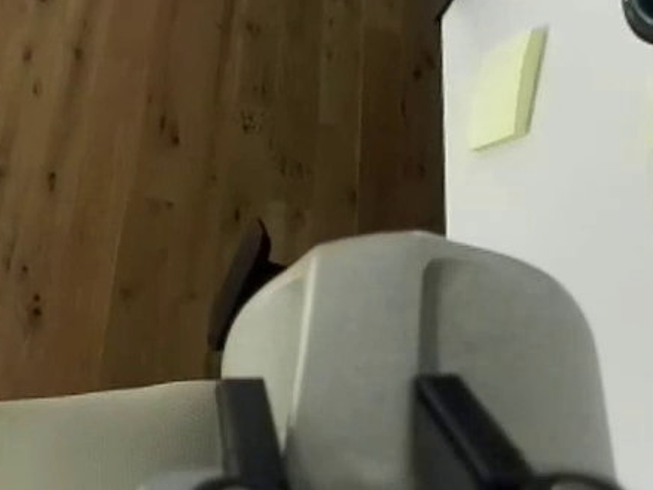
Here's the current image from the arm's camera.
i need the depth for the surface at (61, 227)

1.8 meters

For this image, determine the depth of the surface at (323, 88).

2.2 meters

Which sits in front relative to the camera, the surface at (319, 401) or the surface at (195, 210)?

the surface at (319, 401)

